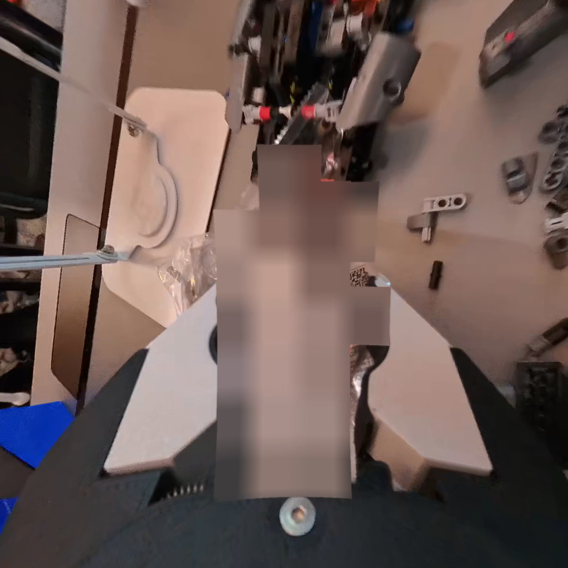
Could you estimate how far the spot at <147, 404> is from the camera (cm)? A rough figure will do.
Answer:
~7 centimetres
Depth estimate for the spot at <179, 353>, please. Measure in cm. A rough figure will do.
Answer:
~9 centimetres
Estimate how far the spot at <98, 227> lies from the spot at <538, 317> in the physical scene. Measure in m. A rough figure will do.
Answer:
~0.46 metres
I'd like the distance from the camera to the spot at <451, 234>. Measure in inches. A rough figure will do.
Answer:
~7 inches
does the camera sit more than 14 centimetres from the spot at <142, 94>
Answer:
yes
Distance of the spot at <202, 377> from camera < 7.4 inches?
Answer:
yes
